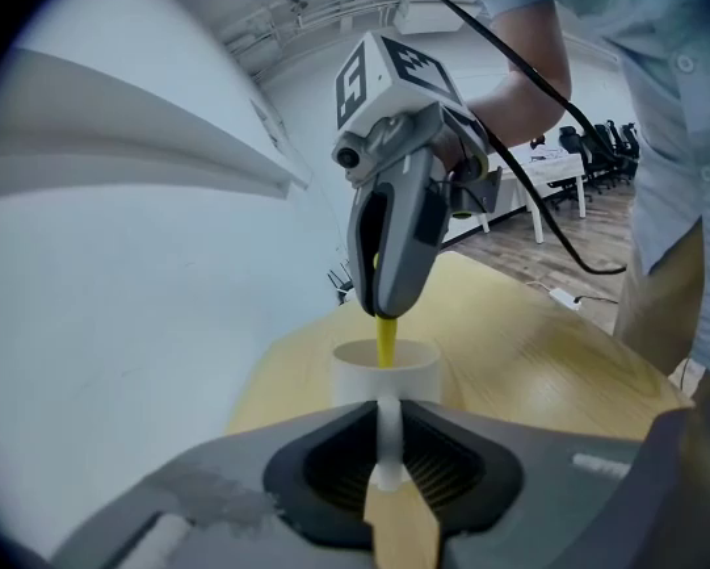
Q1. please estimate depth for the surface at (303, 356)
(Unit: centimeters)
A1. approx. 40.4 cm

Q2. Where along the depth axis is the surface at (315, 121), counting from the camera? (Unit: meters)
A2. approx. 1.934 m

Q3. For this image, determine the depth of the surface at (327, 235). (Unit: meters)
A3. approx. 2.148 m

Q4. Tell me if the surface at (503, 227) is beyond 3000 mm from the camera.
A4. no

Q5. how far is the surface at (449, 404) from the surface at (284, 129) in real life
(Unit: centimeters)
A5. approx. 277.5 cm

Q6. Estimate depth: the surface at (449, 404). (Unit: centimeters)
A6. approx. 15.9 cm

